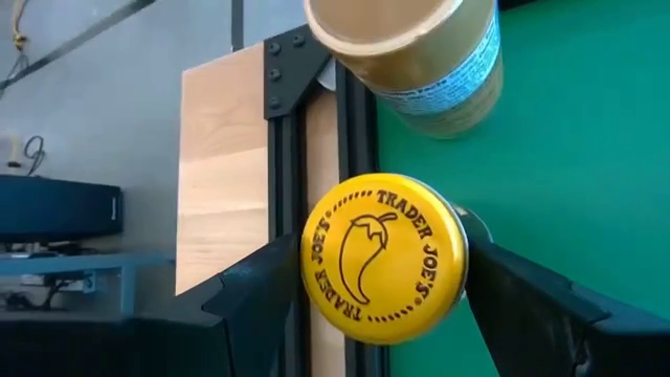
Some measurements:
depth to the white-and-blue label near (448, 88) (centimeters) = 13.1
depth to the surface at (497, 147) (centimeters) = 18.8
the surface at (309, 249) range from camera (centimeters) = 9.4
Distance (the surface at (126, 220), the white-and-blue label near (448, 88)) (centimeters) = 192.5
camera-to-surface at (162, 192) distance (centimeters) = 159.1
